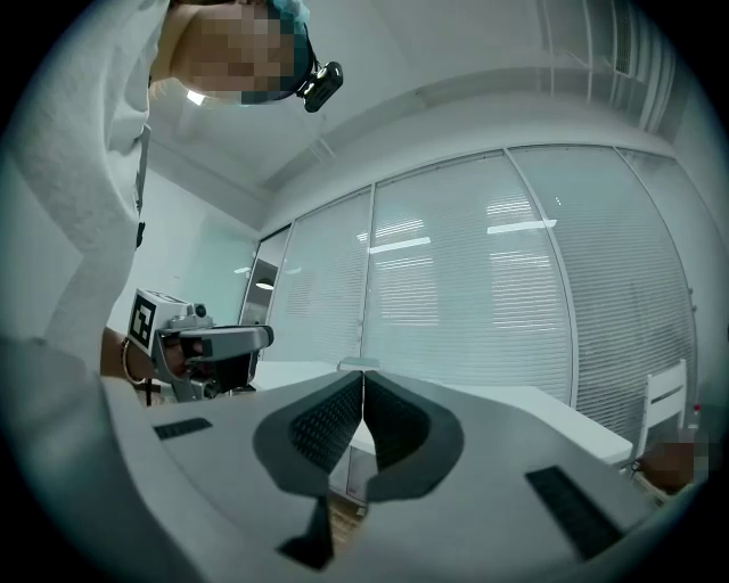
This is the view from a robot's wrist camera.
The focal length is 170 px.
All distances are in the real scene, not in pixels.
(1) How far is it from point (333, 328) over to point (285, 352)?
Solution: 55.1 centimetres.
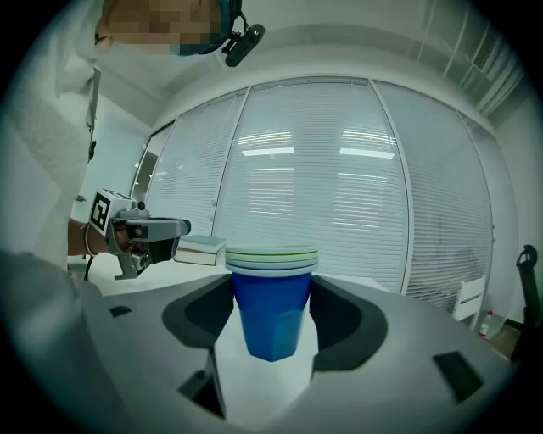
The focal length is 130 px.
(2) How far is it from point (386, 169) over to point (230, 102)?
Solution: 138.1 centimetres.
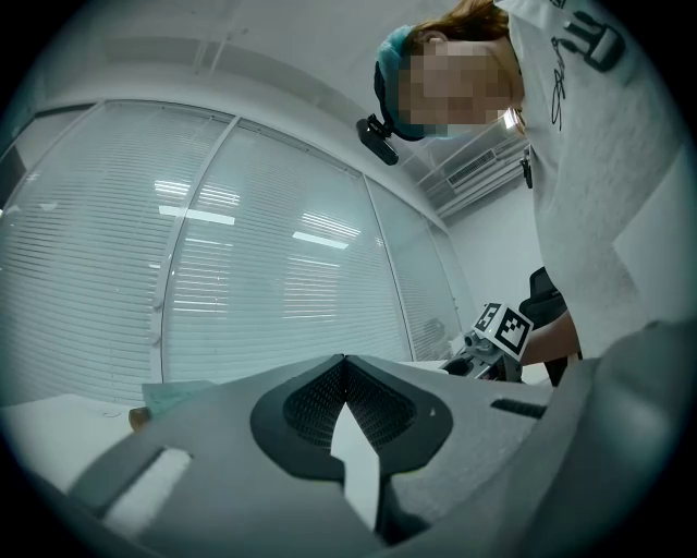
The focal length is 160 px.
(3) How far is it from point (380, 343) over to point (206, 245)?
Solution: 85.2 centimetres.
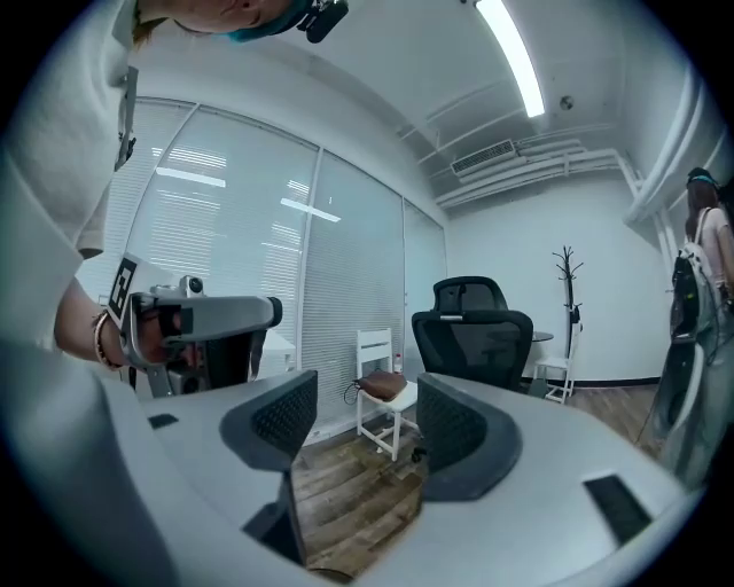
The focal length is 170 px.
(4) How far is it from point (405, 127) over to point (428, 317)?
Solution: 272.3 centimetres.
